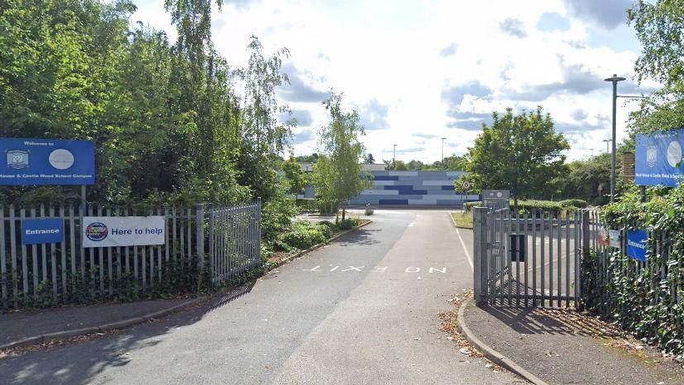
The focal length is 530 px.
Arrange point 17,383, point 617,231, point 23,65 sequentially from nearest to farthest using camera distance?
point 17,383, point 617,231, point 23,65

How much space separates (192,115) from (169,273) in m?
4.64

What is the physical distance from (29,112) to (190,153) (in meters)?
4.27

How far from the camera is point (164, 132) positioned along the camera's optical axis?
1162cm

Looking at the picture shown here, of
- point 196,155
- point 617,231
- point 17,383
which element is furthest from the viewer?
point 196,155

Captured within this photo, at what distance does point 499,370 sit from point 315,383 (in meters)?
2.20

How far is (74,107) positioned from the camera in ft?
32.0

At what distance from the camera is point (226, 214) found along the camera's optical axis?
35.9 ft

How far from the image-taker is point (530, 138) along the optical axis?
29911 millimetres

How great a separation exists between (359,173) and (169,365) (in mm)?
24324

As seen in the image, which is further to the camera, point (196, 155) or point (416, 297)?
point (196, 155)

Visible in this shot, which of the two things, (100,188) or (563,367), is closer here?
(563,367)

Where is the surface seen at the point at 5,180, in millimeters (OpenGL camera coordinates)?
(-5851, 216, -8917)

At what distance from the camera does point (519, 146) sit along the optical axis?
29.8m

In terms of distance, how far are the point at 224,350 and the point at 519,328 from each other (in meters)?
4.20

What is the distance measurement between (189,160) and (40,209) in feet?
13.6

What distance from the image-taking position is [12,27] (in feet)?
31.2

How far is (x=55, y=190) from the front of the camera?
940 centimetres

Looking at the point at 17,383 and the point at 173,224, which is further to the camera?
the point at 173,224

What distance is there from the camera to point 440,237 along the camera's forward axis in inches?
948

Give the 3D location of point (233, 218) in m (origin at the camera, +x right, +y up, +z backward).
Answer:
(-2.36, -0.56, -11.37)

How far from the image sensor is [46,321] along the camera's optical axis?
7901 mm

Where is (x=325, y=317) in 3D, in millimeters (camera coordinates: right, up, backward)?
(-276, -2042, -8631)
